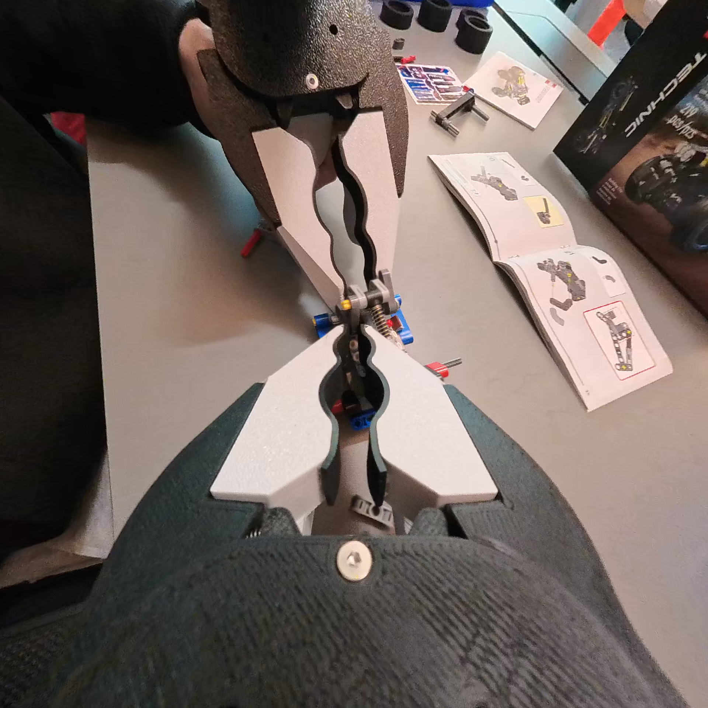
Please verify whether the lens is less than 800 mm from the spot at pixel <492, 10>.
Yep

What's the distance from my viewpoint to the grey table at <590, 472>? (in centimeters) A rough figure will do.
19 cm

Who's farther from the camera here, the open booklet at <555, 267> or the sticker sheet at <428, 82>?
The sticker sheet

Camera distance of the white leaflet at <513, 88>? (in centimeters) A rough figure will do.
38 cm

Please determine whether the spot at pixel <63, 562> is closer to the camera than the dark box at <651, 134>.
Yep

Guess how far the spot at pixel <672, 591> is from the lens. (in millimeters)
172 mm

